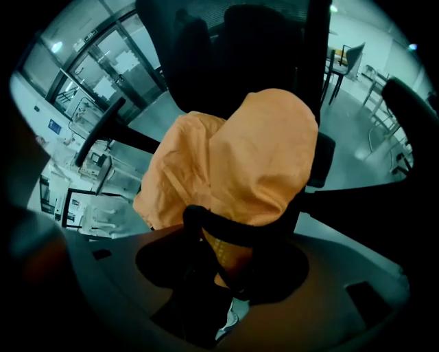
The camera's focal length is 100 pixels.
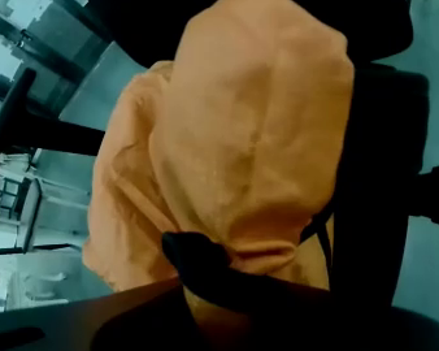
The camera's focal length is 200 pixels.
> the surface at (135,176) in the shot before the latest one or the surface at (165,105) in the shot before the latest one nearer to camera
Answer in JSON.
{"value": "surface at (135,176) in the shot before the latest one"}
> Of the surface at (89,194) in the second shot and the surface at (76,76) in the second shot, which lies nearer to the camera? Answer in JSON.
{"value": "surface at (89,194) in the second shot"}
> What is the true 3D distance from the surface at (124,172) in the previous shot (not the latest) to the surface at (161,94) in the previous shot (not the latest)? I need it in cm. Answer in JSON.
{"value_cm": 267.3}
